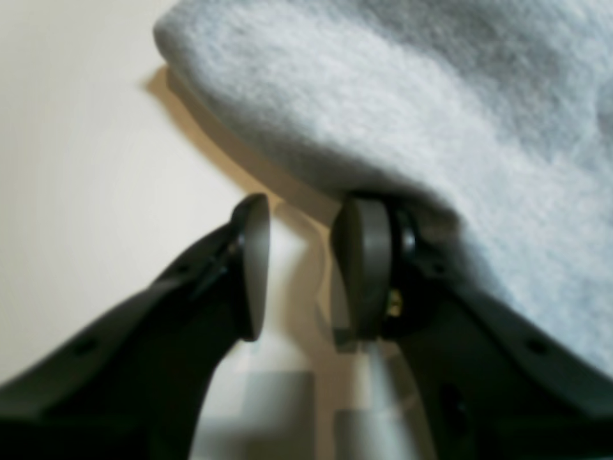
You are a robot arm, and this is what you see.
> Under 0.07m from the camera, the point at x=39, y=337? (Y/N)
N.
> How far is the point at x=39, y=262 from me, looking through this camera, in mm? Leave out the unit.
130
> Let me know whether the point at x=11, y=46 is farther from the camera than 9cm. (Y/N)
Y.
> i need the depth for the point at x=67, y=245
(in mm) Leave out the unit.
129
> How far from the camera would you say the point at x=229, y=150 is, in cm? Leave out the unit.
13.2
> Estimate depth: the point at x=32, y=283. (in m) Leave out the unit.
0.130
